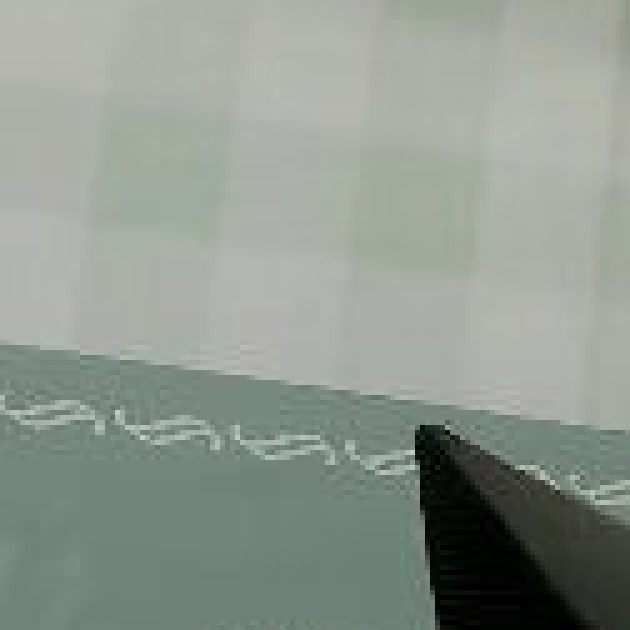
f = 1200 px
the spot at pixel [452, 147]–the spot at pixel [132, 107] distance (cm): 10.1
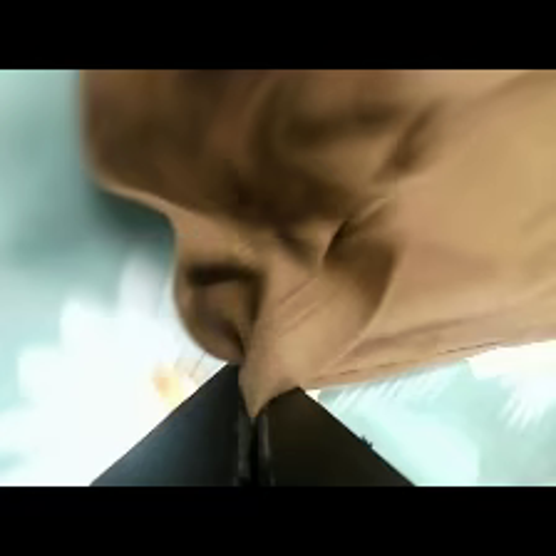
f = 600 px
the spot at pixel [31, 440]–the spot at pixel [130, 249] distance (cm): 7.7
